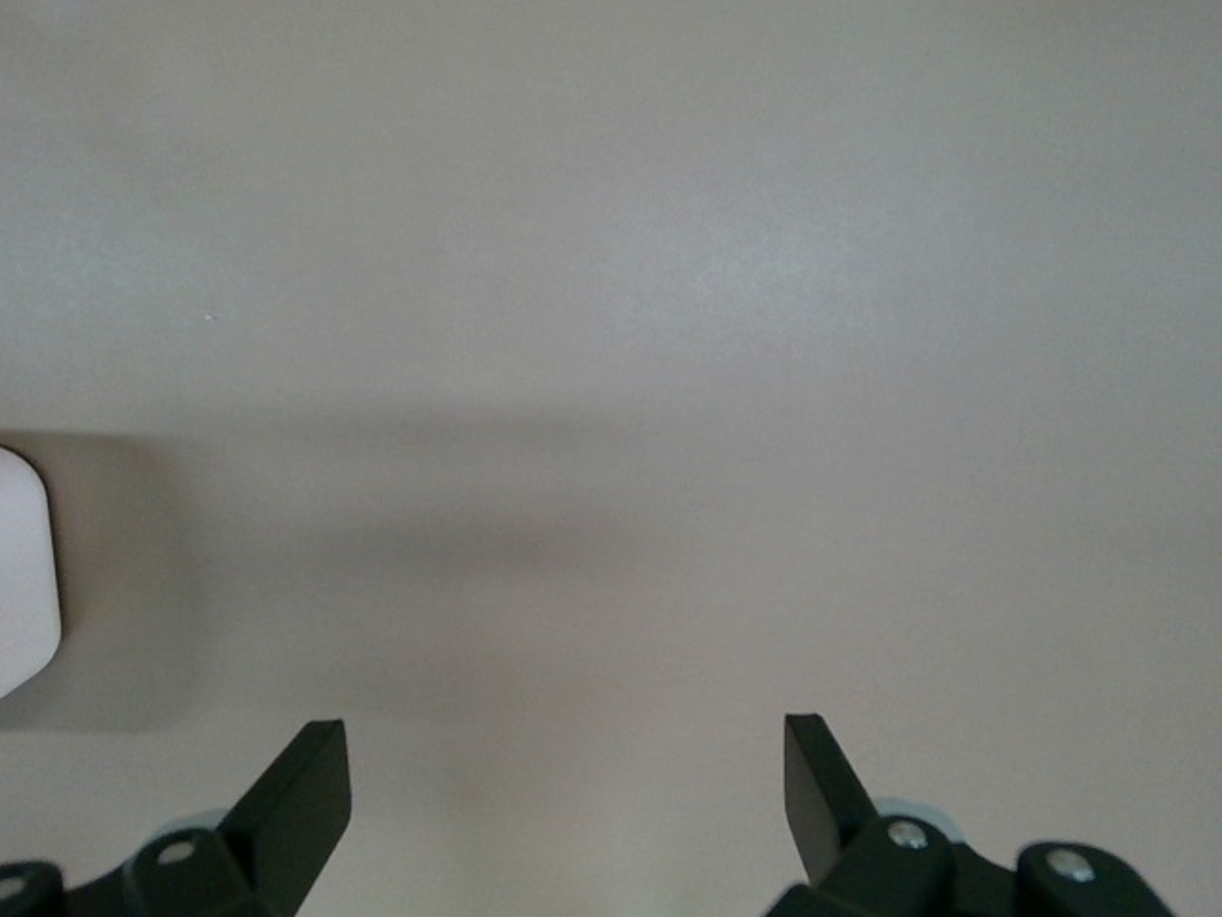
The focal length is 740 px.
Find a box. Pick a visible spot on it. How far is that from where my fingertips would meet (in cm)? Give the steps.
Where the fingertips would meet: at (567, 730), depth ≈ 16.4 cm
Box: at (23, 575), depth ≈ 55.2 cm
Forward = object depth - fingertip depth = 55.2 - 16.4 = 38.8 cm
Right of the fingertips ≈ -43.5 cm
Down from the fingertips ≈ 2.7 cm
Total distance = √(forward² + right² + down²) = √(38.8² + (-43.5)² + 2.7²) = 58.4 cm
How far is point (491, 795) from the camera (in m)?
0.631
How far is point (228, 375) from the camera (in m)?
0.571
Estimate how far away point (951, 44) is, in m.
0.520
